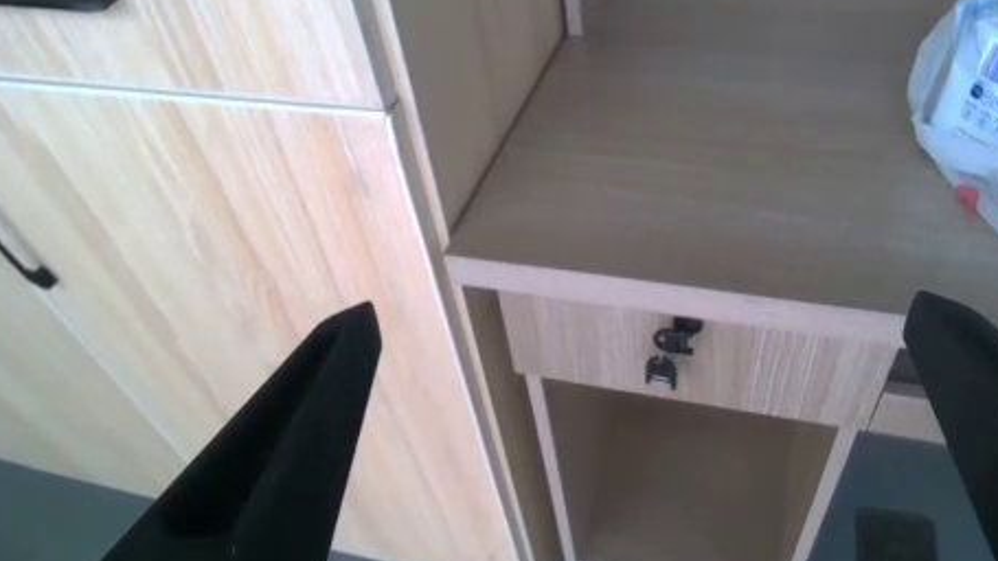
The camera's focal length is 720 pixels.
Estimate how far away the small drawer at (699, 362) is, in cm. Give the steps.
Real size ~ 28.2 cm
Edge pixels: (510, 335), (880, 388)
Size in pixels = sqrt((880 - 510)**2 + (388 - 335)**2) = 374 px
Depth = focal length * real size / size in pixels = 720 * 28.2 / 374 = 54.3 cm
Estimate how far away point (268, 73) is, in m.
0.43
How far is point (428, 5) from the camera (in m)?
0.44
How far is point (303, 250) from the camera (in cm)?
54.5
